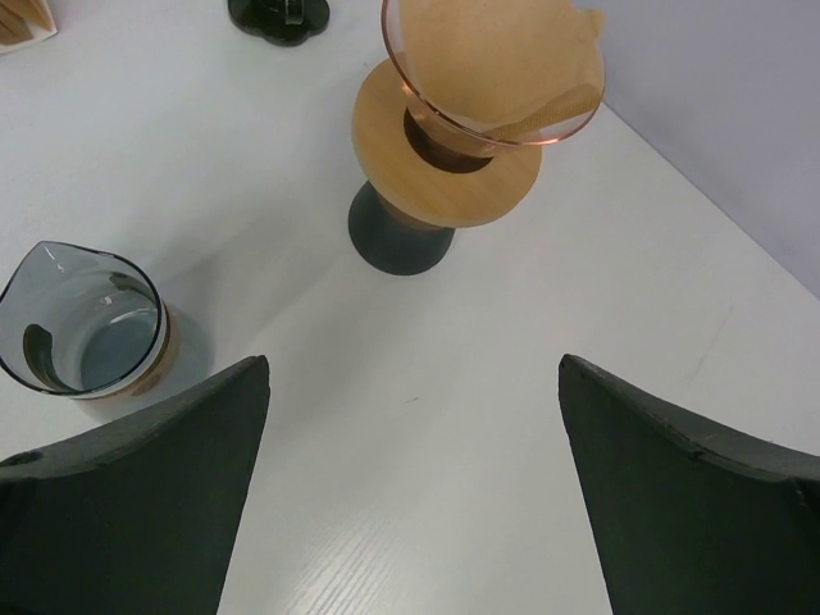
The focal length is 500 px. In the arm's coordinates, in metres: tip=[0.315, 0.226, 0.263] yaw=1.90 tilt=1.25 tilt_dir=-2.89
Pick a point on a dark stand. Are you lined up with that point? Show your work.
Dark stand: at (402, 246)
Spot straight below the gripper: (335, 445)
Offset right in the image: about 0.040 m
Offset up in the image: about 0.145 m
Image right, in the arm's axes = (cos(yaw), sin(yaw)) = (cos(1.90), sin(1.90)) = (-0.323, 0.946)
Image up, in the arm's axes = (-sin(yaw), cos(yaw)) = (-0.946, -0.323)
Move = offset right * image right + offset up * image up = 0.040 * (-0.323, 0.946) + 0.145 * (-0.946, -0.323) = (-0.150, -0.009) m
Goal = tip + move = (0.315, 0.226) + (-0.150, -0.009) = (0.165, 0.217) m
Distance to move = sqrt((-0.150)^2 + (-0.009)^2) = 0.150 m
Lined up (within 0.02 m)? 0.150 >= 0.02, so no
